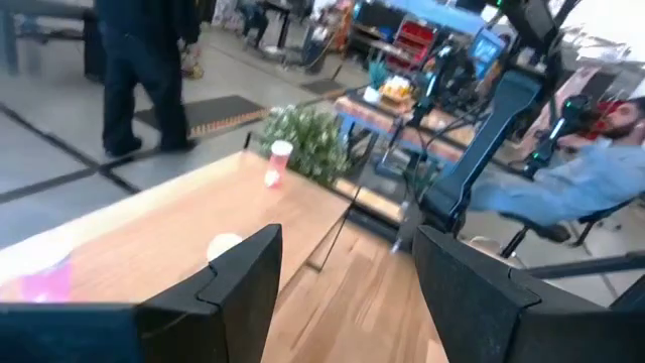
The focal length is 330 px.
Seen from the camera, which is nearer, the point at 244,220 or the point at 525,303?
the point at 525,303

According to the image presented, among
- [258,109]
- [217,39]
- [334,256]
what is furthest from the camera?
[217,39]

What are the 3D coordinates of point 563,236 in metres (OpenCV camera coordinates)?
(1.487, 0.325, 2.005)

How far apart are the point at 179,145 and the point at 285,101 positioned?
2.005 m

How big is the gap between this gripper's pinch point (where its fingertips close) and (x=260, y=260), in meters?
0.041

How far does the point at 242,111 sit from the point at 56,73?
155.0 cm

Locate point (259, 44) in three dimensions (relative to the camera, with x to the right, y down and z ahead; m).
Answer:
(-1.110, -2.378, 5.557)

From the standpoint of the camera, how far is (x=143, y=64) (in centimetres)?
177.8

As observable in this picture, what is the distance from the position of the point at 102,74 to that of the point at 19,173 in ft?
4.795

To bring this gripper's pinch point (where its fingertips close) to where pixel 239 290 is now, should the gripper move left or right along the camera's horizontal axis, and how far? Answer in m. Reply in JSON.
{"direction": "left", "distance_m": 0.027}

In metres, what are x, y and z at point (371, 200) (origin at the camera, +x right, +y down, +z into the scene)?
(0.120, 0.041, 0.840)

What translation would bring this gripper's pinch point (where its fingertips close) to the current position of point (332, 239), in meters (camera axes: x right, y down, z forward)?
(0.005, 0.092, 0.546)

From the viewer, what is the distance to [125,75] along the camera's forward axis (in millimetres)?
1826

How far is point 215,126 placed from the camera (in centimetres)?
287.8

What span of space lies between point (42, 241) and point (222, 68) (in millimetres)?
4677

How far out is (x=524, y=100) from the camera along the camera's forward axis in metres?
0.548

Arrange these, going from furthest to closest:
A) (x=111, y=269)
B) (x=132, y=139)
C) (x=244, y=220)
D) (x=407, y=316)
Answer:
(x=132, y=139), (x=407, y=316), (x=244, y=220), (x=111, y=269)

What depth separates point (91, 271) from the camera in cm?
26.1

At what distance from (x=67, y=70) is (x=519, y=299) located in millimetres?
3701

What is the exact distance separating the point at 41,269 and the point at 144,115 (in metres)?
2.801

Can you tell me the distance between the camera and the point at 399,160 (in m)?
2.829

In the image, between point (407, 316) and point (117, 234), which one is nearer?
point (117, 234)

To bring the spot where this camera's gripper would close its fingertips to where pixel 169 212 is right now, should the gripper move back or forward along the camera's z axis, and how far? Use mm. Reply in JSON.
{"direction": "forward", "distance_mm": 240}

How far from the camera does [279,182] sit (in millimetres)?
479

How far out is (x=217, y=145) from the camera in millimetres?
2602

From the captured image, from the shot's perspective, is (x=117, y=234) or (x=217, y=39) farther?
(x=217, y=39)

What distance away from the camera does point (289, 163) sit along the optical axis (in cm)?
57.5
